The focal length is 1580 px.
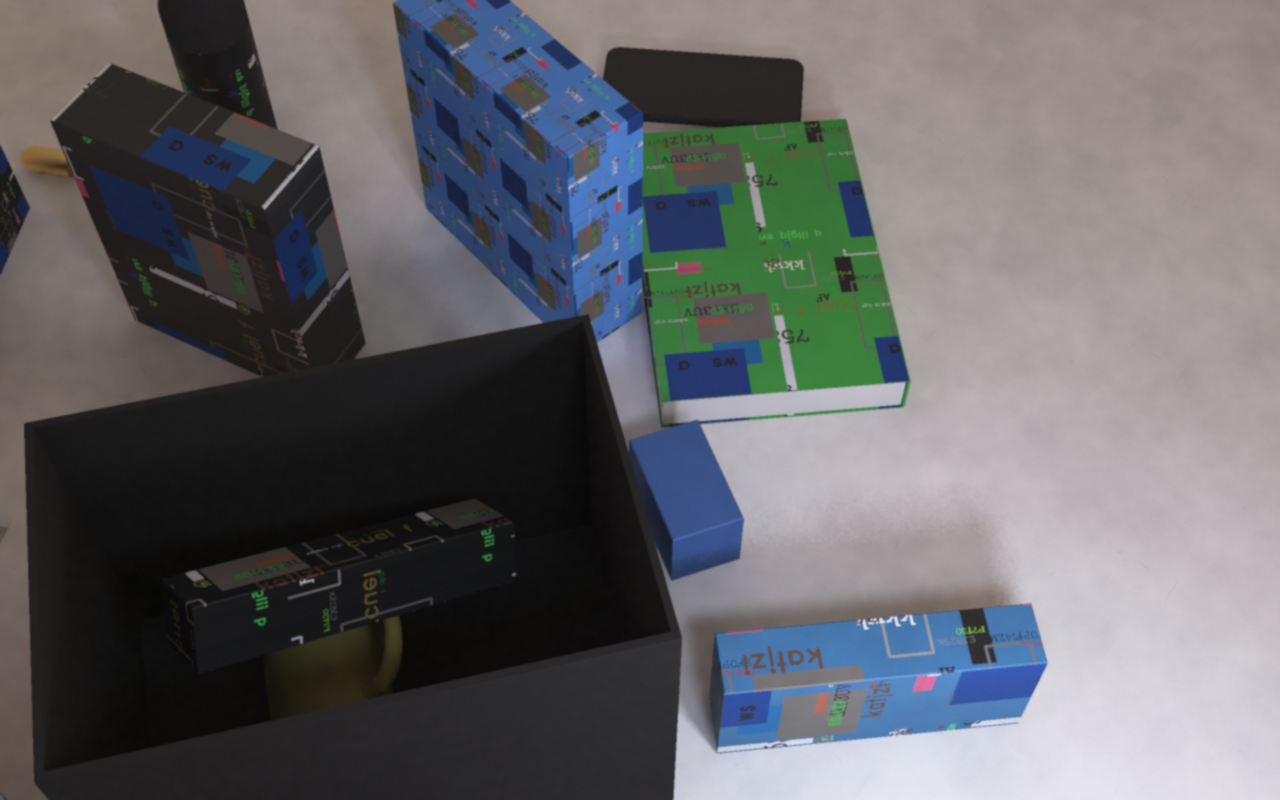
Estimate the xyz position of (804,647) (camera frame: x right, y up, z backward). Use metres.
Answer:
(0.093, -0.140, -0.891)

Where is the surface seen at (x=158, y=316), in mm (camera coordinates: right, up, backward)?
(-338, 59, -1107)

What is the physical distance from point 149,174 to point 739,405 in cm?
40.8

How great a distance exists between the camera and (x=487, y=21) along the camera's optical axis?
3.337 feet

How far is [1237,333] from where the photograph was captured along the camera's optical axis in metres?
1.127

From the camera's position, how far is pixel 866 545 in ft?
3.370

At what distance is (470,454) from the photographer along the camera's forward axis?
93.2 centimetres

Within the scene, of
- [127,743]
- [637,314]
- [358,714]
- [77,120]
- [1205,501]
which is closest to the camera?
[358,714]

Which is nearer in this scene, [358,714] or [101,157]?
[358,714]

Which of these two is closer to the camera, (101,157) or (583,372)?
(583,372)

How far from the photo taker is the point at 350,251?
116.9cm

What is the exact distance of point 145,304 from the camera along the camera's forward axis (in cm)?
110.2

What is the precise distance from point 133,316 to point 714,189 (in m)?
0.430

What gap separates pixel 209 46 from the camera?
1.119 meters

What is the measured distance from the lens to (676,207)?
3.781ft

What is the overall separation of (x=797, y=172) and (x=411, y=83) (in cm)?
29.3
